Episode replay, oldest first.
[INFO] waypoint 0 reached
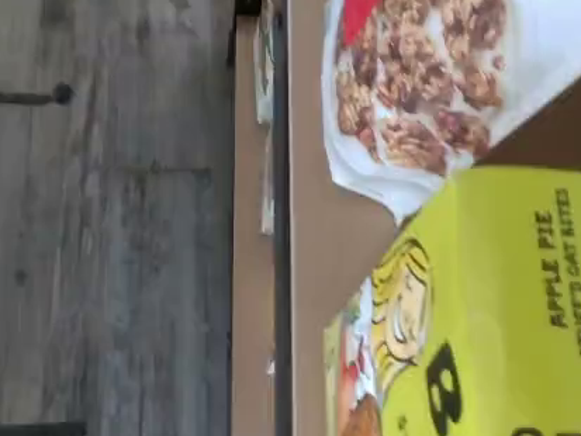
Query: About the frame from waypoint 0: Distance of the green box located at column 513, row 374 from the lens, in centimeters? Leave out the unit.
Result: 18.6
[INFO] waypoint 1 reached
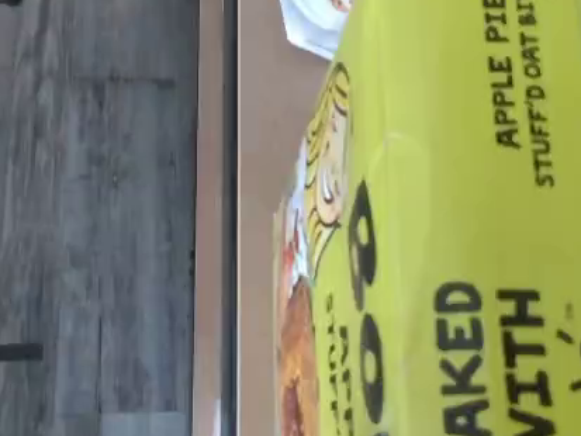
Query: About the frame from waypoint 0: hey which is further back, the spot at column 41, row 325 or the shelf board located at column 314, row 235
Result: spot at column 41, row 325
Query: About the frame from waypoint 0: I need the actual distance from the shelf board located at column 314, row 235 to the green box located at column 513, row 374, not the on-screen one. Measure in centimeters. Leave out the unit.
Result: 18.0
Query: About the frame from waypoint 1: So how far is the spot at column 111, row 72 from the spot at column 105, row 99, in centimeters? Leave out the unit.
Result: 3.9
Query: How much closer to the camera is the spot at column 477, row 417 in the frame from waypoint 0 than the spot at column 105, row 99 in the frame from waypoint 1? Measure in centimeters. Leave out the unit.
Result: 89.6
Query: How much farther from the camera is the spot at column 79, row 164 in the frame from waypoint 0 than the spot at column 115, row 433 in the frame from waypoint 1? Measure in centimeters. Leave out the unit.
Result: 20.5
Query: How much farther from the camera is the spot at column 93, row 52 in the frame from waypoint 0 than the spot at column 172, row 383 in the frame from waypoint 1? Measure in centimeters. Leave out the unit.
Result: 25.1
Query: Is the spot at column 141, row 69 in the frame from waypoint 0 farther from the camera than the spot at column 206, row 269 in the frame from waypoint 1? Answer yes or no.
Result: Yes.
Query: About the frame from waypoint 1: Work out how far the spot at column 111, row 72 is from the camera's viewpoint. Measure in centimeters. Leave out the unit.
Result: 109.4
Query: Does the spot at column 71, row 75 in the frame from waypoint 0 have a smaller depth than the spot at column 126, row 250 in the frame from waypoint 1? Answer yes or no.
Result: No.
